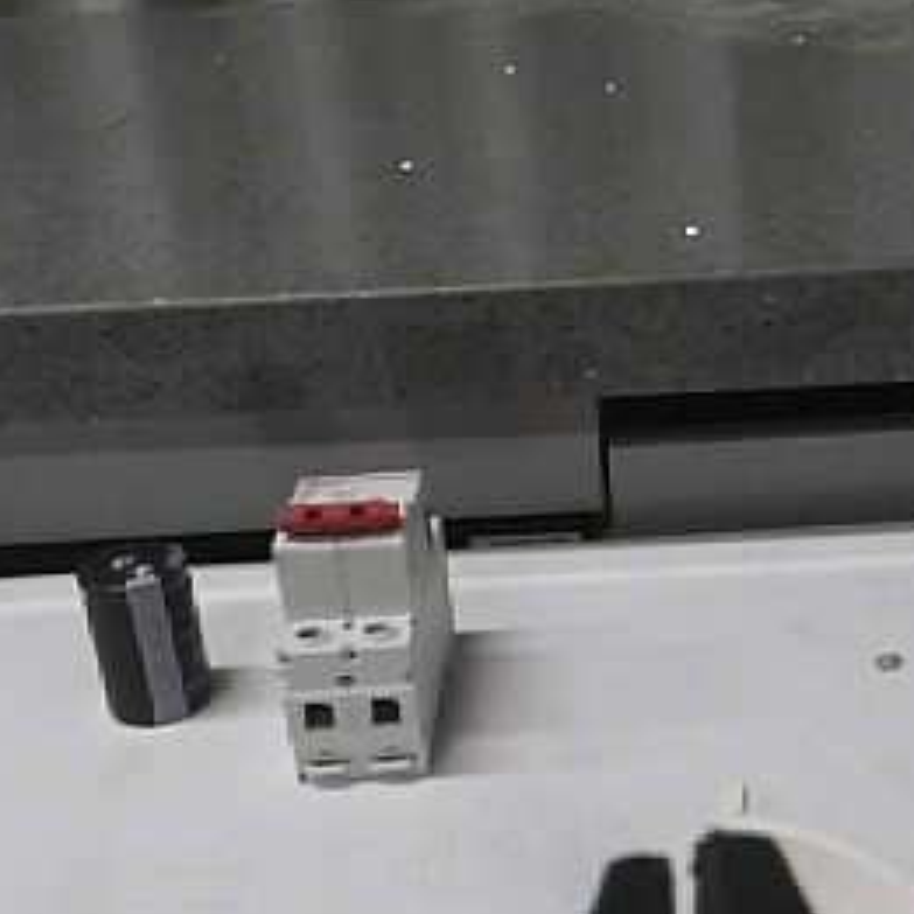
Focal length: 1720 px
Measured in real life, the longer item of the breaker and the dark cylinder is the breaker.
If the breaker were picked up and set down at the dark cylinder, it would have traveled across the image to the left.
